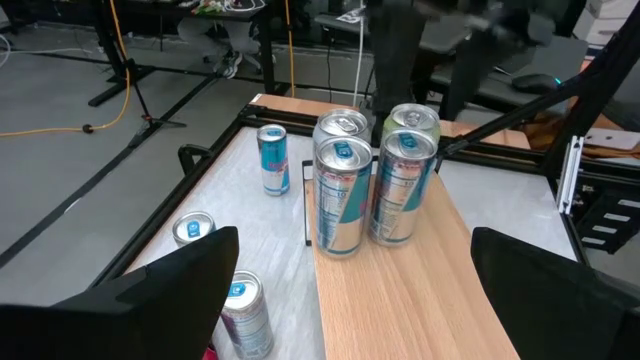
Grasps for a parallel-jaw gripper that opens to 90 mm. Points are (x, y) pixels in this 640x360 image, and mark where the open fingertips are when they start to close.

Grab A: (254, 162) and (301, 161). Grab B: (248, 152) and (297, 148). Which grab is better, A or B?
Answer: B

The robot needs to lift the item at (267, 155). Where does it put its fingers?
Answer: [[253, 149], [292, 145]]

